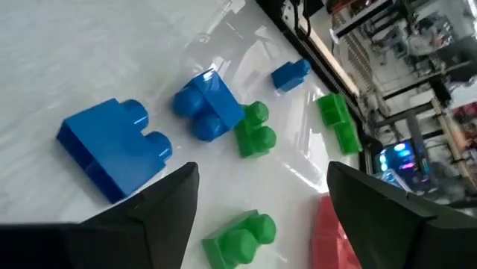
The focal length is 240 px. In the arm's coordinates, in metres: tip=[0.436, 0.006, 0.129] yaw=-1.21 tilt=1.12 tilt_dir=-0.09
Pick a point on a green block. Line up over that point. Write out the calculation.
Green block: pixel (240, 235)
Where the gripper would land: (138, 226)
Error right in the image ≈ 0.076 m
Error up in the image ≈ -0.001 m
Image right, in the arm's axes = (cos(yaw), sin(yaw)) = (cos(-1.21), sin(-1.21)) = (0.353, -0.936)
Image up, in the arm's axes = (-sin(yaw), cos(yaw)) = (0.936, 0.353)
Move = error right × image right + error up × image up = 0.076 × (0.353, -0.936) + (-0.001) × (0.936, 0.353) = (0.026, -0.071) m
Goal = tip + move = (0.436, 0.006) + (0.026, -0.071) = (0.462, -0.065) m
Distance to move = √(0.026² + (-0.071)²) = 0.076 m
Lined up to begin with (within 0.02 m)? 0.076 ≥ 0.02, so no
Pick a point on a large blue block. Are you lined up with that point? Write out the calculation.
Large blue block: pixel (115, 153)
Where the gripper would land: (138, 226)
Error right in the image ≈ -0.039 m
Error up in the image ≈ 0.037 m
Image right, in the arm's axes = (cos(yaw), sin(yaw)) = (cos(-1.21), sin(-1.21)) = (0.353, -0.936)
Image up, in the arm's axes = (-sin(yaw), cos(yaw)) = (0.936, 0.353)
Move = error right × image right + error up × image up = -0.039 × (0.353, -0.936) + 0.037 × (0.936, 0.353) = (0.021, 0.050) m
Goal = tip + move = (0.436, 0.006) + (0.021, 0.050) = (0.457, 0.056) m
Distance to move = √(0.021² + 0.050²) = 0.054 m
Lined up (within 0.02 m)? 0.054 ≥ 0.02, so no
